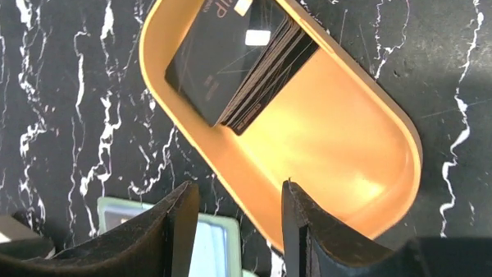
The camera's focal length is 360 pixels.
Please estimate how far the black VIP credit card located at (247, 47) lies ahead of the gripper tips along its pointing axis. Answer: approximately 10.0 centimeters
